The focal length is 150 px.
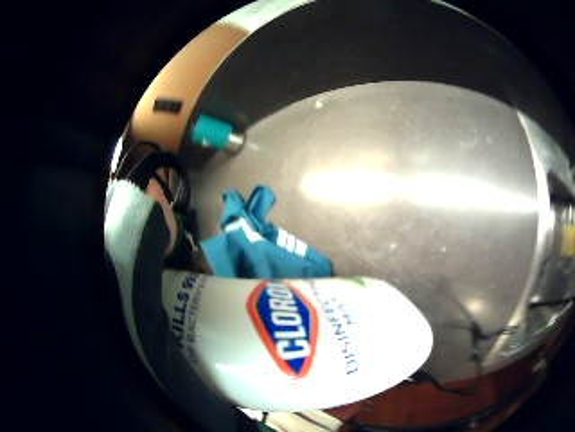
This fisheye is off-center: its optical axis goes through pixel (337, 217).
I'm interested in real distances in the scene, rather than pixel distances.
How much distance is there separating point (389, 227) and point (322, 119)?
8.82 inches

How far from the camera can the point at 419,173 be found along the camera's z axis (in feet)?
0.572

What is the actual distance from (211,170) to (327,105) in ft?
1.855

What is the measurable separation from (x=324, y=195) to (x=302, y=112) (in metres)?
0.201

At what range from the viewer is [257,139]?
312 millimetres

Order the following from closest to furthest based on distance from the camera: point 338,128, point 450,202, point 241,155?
point 450,202, point 338,128, point 241,155

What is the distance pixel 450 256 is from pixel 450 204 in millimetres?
73

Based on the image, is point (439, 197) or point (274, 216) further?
point (274, 216)

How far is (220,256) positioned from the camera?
0.276 metres

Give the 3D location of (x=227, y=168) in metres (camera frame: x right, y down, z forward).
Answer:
(-0.357, -0.161, 0.374)

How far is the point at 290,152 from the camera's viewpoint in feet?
0.855

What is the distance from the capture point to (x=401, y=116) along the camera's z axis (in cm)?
17.8

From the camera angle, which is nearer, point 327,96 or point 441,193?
point 441,193

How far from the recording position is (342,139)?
21.6cm

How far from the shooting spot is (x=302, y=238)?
0.245m

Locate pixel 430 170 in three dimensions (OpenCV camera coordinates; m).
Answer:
(0.127, -0.065, 0.168)

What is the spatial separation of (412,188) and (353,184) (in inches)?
3.32

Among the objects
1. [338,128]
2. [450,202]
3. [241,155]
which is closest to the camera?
[450,202]

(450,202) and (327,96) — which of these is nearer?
(450,202)

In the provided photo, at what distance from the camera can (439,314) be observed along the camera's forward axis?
0.160m

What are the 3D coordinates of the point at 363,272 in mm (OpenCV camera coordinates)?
(39, 81, 206)

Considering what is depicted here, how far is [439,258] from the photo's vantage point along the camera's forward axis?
0.169 meters

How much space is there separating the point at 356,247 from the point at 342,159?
13.5cm
